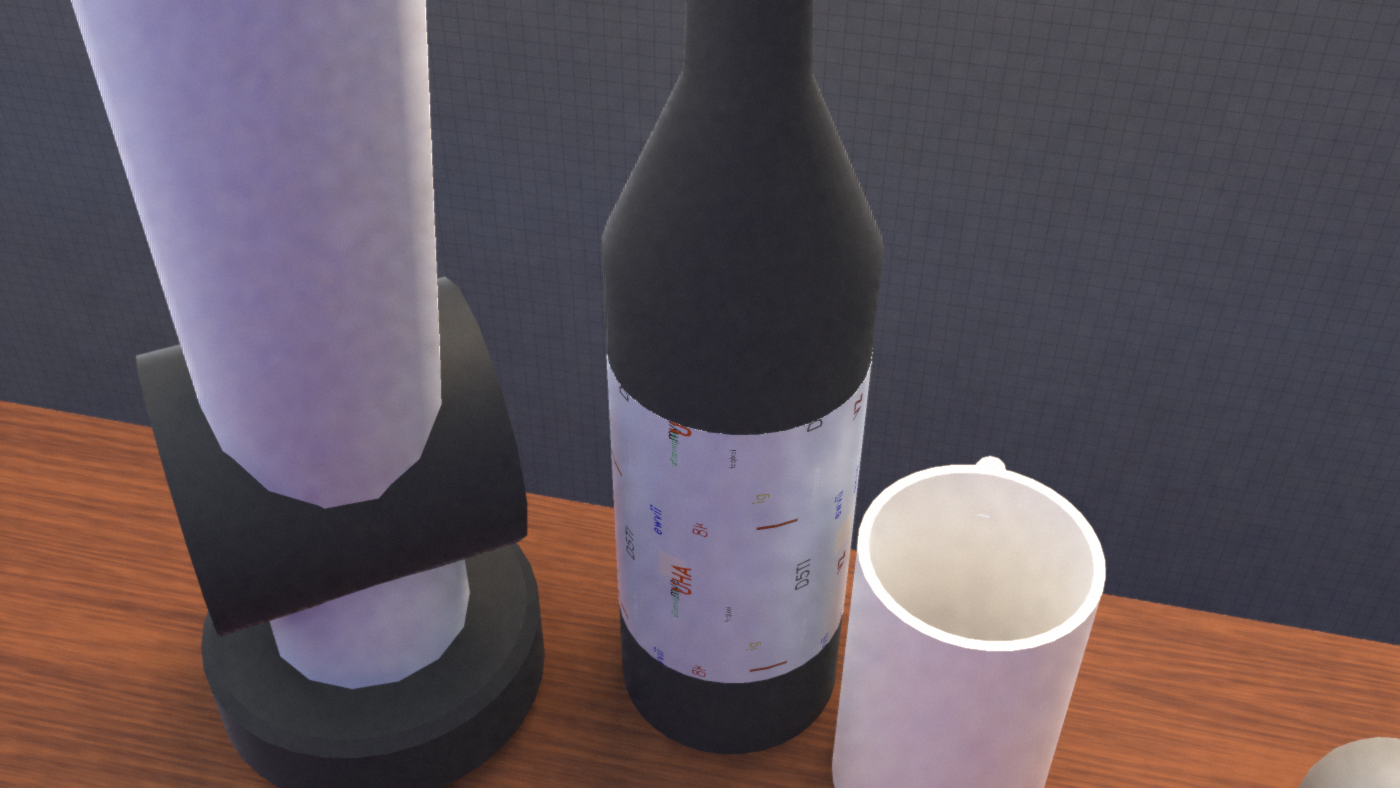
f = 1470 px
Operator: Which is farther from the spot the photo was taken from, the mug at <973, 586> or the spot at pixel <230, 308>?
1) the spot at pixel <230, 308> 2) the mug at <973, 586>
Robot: 2
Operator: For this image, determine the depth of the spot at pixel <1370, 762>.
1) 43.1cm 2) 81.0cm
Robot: 1
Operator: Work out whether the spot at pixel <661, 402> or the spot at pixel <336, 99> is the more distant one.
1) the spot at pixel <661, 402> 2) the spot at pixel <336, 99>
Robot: 1
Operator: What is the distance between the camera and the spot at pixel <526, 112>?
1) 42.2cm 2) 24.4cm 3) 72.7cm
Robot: 3
